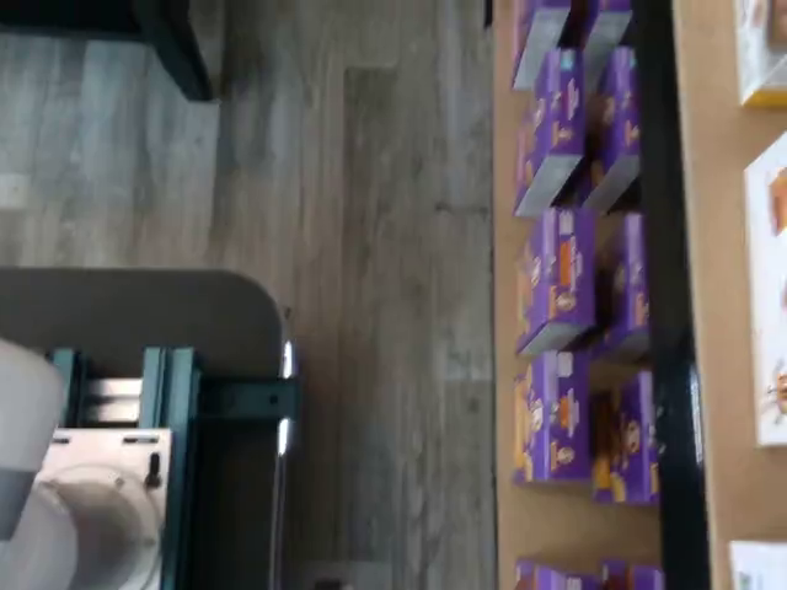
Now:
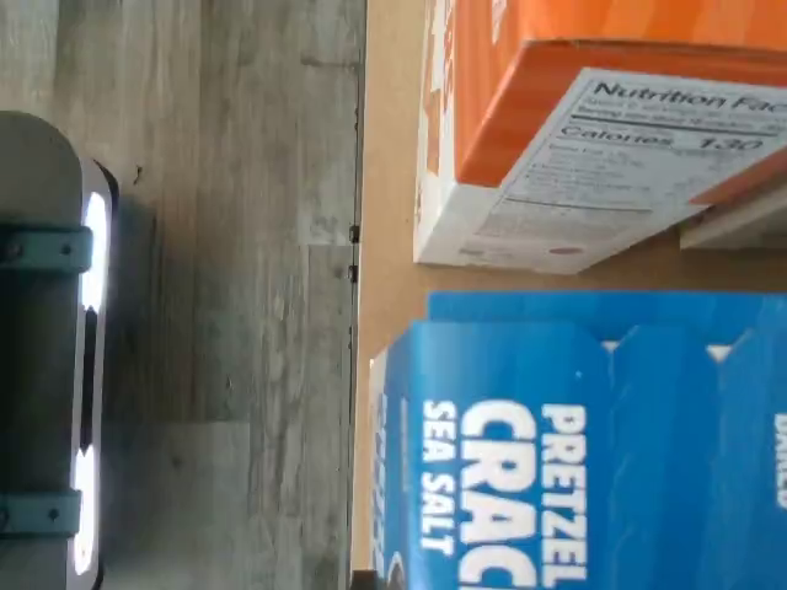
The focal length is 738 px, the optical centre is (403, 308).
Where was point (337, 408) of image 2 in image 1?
[478, 547]
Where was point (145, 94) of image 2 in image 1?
[293, 240]
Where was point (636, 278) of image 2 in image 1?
out of view
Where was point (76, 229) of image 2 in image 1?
[279, 379]
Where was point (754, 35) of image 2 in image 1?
out of view
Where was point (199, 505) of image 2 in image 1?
out of view
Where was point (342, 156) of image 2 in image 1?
[475, 295]
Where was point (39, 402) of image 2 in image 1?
[240, 549]
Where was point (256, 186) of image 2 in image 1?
[394, 324]
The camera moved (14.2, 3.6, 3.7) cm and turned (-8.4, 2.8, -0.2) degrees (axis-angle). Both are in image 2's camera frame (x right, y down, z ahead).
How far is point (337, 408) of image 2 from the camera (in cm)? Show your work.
Same point in image 1: (478, 547)
Lens distortion: small
With the camera's turn undone = (478, 547) rotated by (8.4, -2.8, 0.2) degrees = (439, 432)
Parallax in x = 439 - 337 = 102 px
Pixels from centre = 439 - 403 = 36 px
Depth = (focal length * move right - pixels from centre * move ahead) / parallax = (738 * 14.2 - 36 * 3.7) / 102 = (10479.6 - 133.2) / 102 = 10346.4 / 102 = 101.4 cm
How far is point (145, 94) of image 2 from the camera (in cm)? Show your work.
Same point in image 1: (293, 240)
Lens distortion: small
With the camera's turn undone = (293, 240) rotated by (8.4, -2.8, 0.2) degrees = (253, 127)
Parallax in x = 253 - 145 = 108 px
Pixels from centre = 253 - 403 = -150 px
Depth = (focal length * move right - pixels from centre * move ahead) / parallax = (738 * 14.2 - (-150) * 3.7) / 108 = (10479.6 - (-555)) / 108 = 11034.6 / 108 = 102.2 cm
